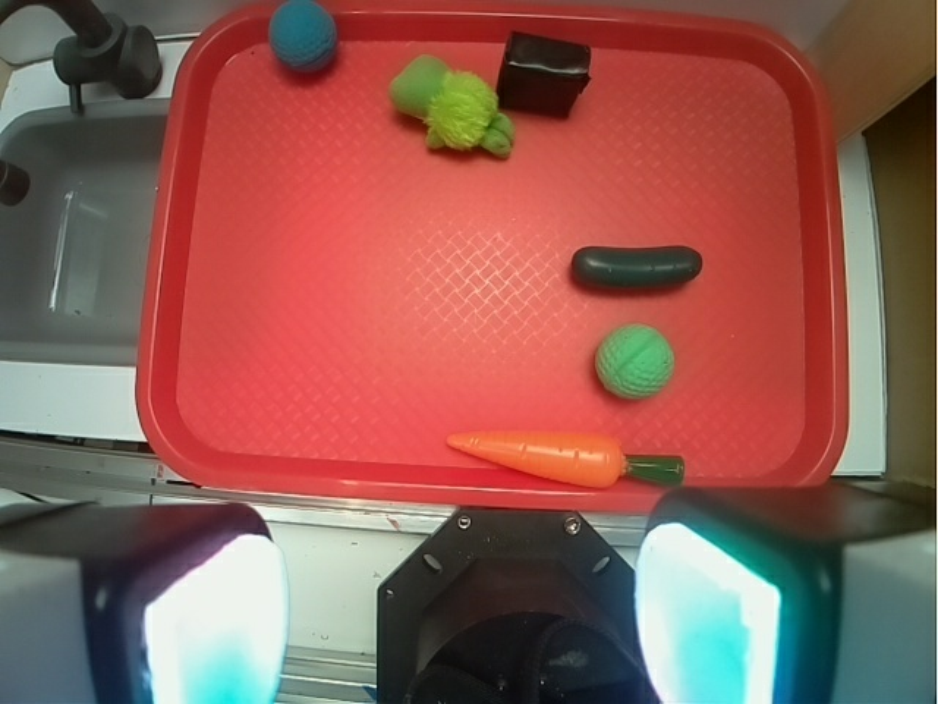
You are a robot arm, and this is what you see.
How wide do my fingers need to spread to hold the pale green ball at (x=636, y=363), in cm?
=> roughly 4.1 cm
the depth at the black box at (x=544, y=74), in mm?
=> roughly 267 mm
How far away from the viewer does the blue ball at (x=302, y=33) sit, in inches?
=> roughly 11.2 in
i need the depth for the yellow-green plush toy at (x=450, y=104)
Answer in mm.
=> roughly 274 mm
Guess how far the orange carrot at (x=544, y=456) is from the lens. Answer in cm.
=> roughly 26.6 cm
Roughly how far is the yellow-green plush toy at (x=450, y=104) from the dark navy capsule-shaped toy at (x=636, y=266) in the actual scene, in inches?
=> roughly 5.6 in
